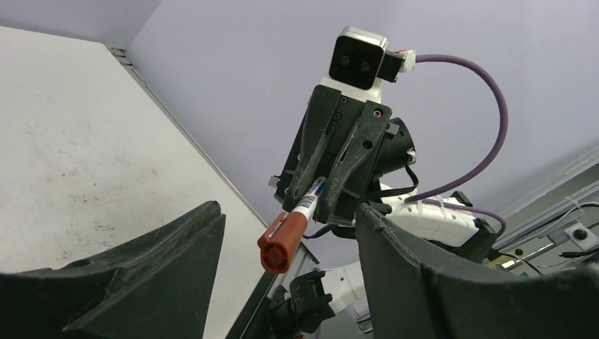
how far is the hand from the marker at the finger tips I'd put it at 4.3 cm.
